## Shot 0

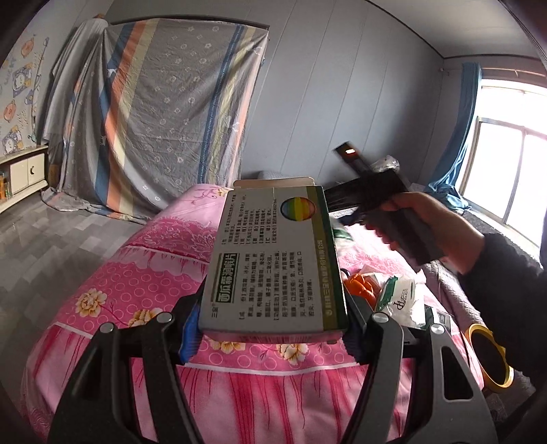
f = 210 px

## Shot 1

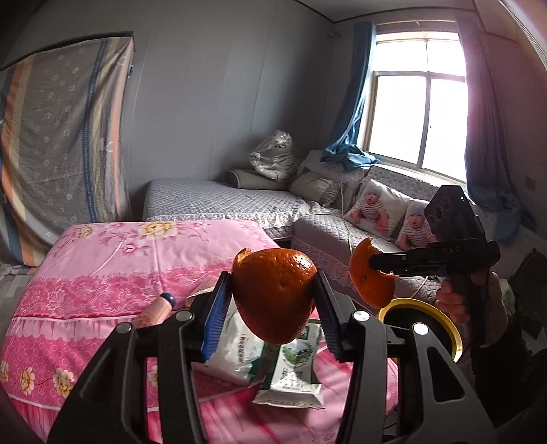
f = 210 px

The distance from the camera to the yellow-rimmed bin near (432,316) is 42.7 centimetres.
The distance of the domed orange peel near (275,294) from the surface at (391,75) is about 265.8 centimetres.
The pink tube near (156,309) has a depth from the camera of 29.0 centimetres.
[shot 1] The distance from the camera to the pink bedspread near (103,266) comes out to 35.8 centimetres.
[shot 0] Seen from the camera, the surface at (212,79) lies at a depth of 115.2 centimetres.
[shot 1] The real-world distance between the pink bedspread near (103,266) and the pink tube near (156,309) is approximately 21.3 centimetres.
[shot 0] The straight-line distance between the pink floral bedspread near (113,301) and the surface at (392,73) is 278.7 centimetres.
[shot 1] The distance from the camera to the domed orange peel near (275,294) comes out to 9.9 centimetres.
